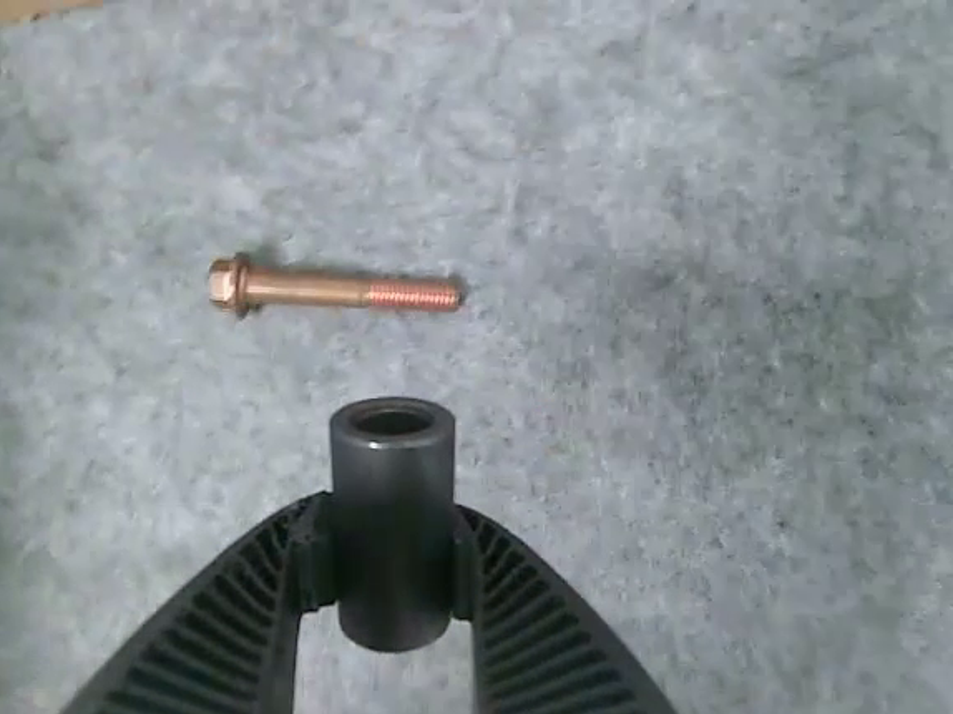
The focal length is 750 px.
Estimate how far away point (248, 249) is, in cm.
23.9
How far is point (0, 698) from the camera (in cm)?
24.4
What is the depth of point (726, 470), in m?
0.229
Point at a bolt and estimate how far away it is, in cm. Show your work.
Position in the image: (243, 286)
Opposite edges: (210, 284), (455, 284)
Size in pixels = 455 − 210 = 245 px
Real size ≈ 7.4 cm
Distance = focal length × real size ÷ size in pixels = 750 × 7.4 ÷ 245 = 22.7 cm
